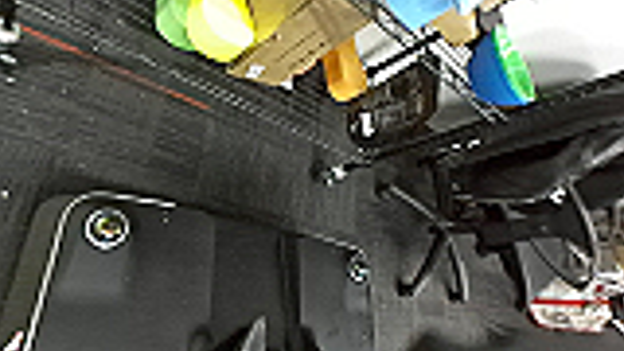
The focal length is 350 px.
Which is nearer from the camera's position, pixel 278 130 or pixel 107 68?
pixel 107 68

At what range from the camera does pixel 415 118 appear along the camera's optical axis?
95.3 centimetres

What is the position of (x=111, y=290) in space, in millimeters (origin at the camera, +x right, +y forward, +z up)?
(-269, 459, -154)

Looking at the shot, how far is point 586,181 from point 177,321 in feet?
3.742

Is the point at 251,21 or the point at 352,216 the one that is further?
the point at 352,216

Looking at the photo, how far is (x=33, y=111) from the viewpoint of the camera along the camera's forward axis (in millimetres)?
703

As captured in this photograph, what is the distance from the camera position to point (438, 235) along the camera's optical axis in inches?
57.48

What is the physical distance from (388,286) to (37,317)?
1147 mm

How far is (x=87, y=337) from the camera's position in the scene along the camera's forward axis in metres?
0.427

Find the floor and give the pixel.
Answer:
(181, 138)

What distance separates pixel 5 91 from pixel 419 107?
3.049 ft

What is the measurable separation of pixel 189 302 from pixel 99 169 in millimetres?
420

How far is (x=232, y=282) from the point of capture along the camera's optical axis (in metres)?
0.617

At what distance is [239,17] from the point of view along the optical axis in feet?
2.206

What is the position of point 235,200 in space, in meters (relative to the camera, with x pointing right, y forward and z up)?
(-0.214, 0.979, -0.072)

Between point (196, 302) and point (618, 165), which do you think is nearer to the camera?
point (196, 302)

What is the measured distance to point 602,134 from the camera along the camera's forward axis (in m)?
0.927

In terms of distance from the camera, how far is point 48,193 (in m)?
0.685
